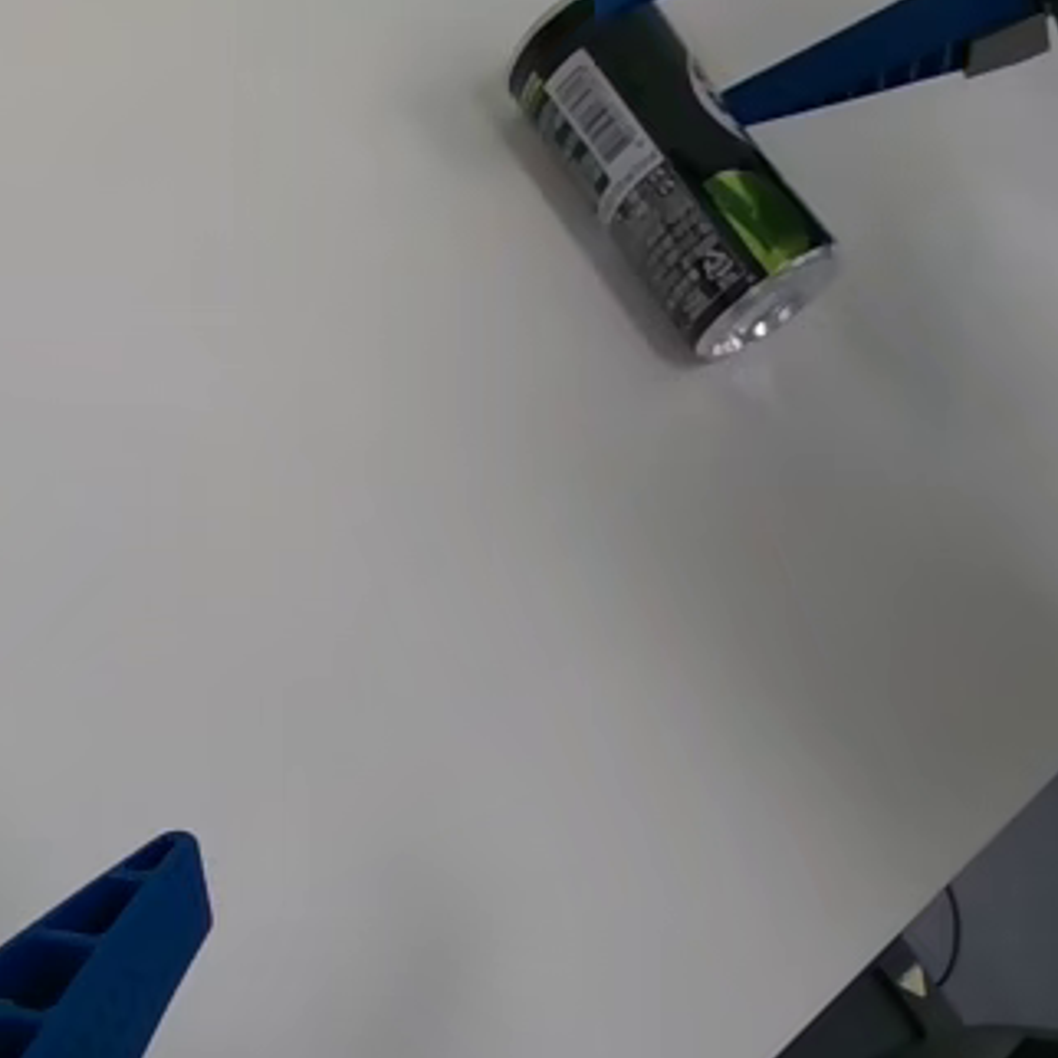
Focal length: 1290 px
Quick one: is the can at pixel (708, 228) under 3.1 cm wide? no
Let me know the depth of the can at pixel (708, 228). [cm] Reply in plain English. The can at pixel (708, 228) sits 36.4 cm from the camera.
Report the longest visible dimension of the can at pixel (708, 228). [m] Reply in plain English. Taking its longest dimension, the can at pixel (708, 228) measures about 0.114 m.
